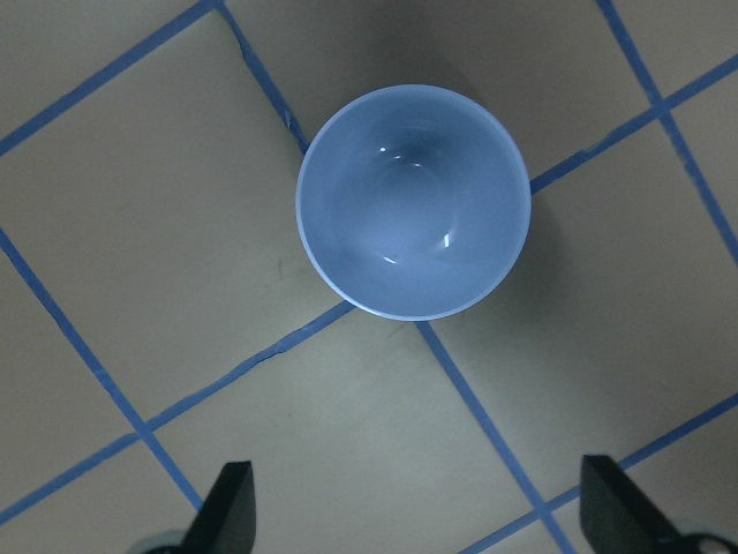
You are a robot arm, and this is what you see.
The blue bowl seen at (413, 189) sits 26.7 cm from the gripper's fingertips.
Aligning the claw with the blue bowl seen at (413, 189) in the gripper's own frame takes 1.6 cm right and 9.6 cm up.
